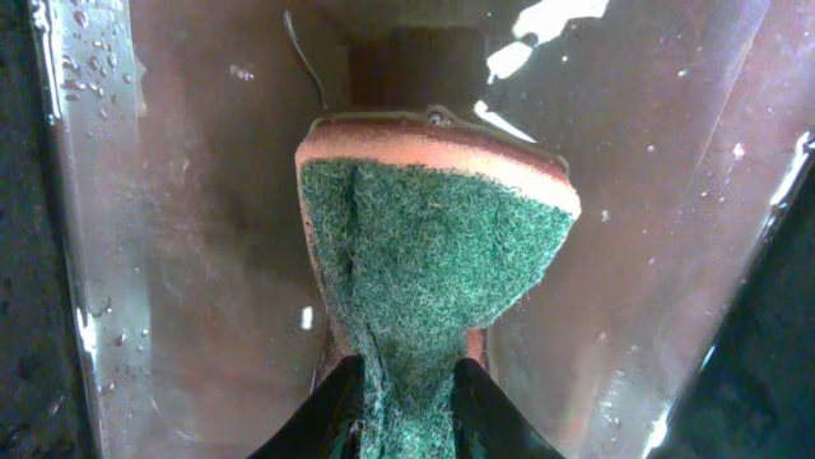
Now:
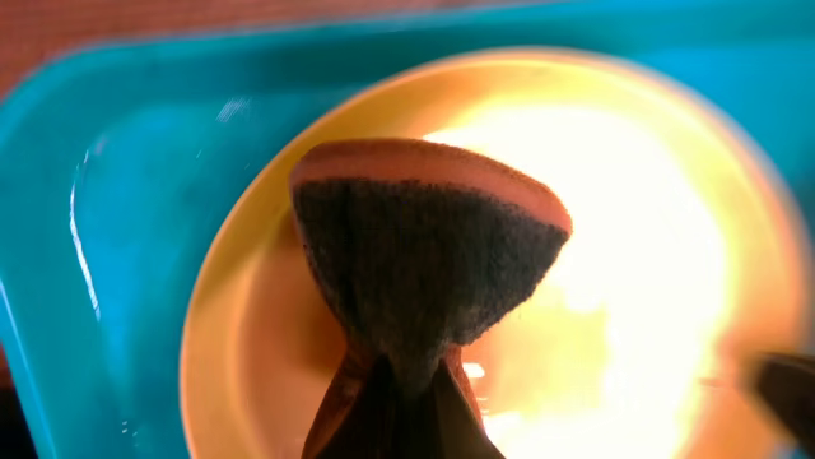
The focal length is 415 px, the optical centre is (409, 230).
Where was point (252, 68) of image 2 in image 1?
out of view
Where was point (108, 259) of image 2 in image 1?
out of view
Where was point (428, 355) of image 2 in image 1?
on the gripper
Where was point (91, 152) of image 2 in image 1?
out of view
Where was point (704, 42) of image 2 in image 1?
out of view
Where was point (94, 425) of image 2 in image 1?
out of view
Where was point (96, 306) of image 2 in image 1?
out of view
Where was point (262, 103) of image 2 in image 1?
out of view
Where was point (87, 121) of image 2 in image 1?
out of view
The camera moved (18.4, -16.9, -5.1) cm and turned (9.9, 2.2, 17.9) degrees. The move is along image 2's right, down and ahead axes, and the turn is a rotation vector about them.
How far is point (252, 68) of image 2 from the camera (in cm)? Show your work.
Same point in image 1: out of view, so can't triangulate
Depth: about 11.5 cm
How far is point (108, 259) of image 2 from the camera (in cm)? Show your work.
Same point in image 1: out of view, so can't triangulate
Depth: about 12.5 cm
